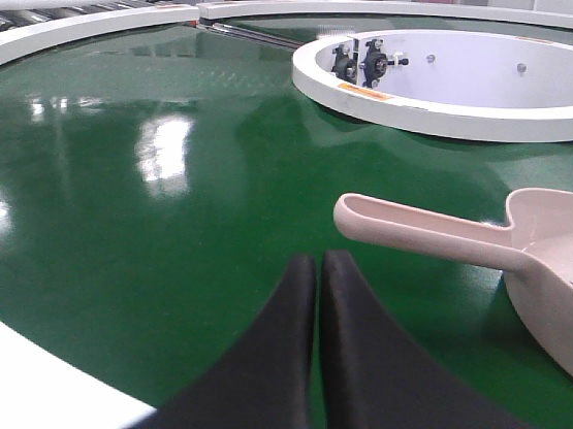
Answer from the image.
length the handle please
It measures roughly 12.1 centimetres.
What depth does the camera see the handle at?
Somewhere near 28.6 centimetres.
